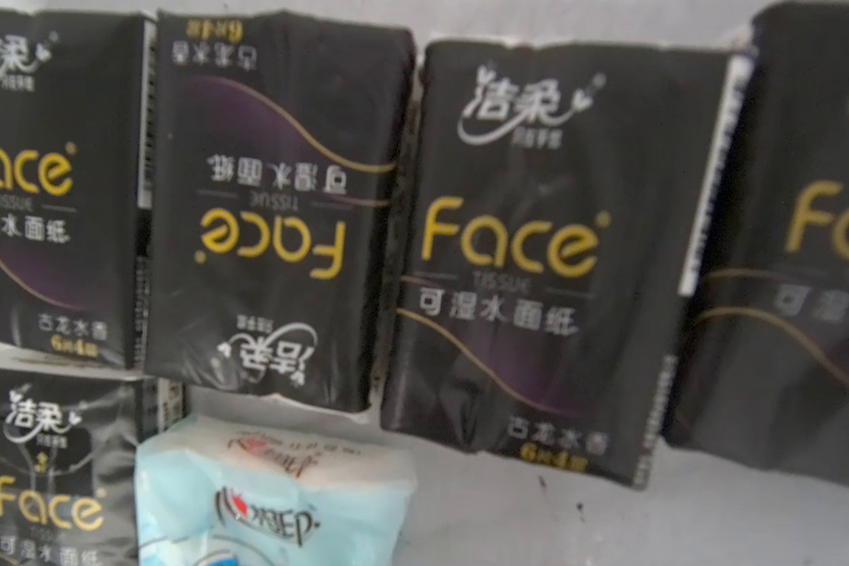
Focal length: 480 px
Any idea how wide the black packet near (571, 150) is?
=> 4.3cm
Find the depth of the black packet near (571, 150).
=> 7.2cm
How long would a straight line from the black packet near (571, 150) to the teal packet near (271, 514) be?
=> 7.7cm
